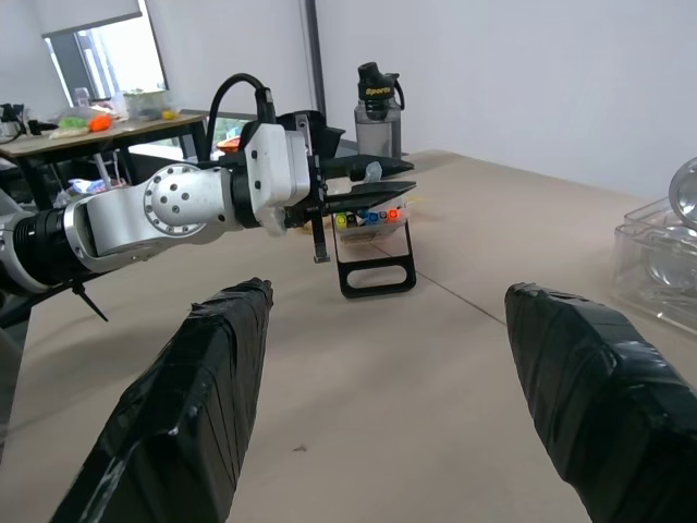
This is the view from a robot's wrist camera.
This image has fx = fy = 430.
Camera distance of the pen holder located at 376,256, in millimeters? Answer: 443 mm
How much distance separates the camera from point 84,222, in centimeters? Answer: 32.2 cm
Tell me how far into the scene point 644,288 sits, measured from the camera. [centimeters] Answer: 36.4 cm
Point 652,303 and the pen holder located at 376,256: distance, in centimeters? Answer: 24.5 cm
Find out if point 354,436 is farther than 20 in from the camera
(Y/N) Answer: N
